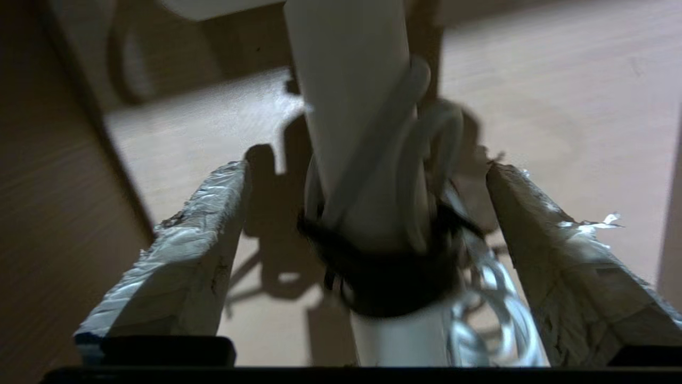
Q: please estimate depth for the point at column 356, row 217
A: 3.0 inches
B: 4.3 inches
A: B
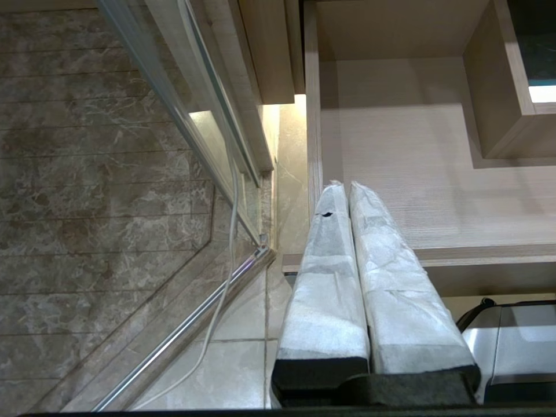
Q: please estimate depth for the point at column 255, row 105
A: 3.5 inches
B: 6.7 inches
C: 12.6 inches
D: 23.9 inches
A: D
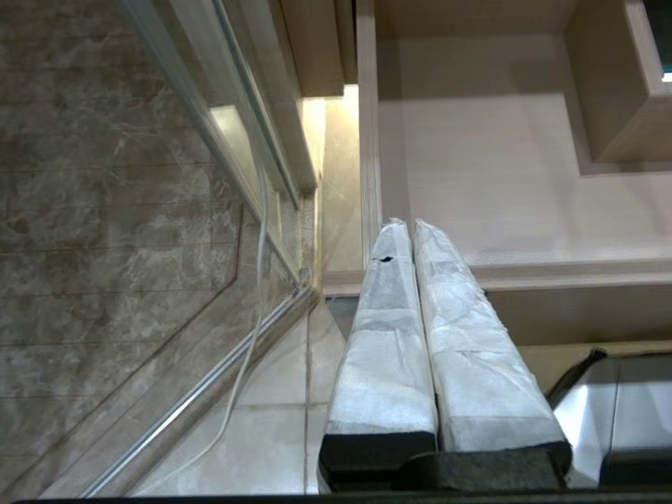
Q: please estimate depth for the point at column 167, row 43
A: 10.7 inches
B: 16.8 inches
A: A
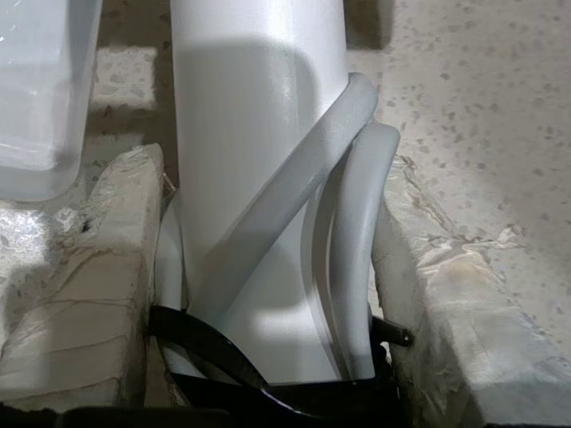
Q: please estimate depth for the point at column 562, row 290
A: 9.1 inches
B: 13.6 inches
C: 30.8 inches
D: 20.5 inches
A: A
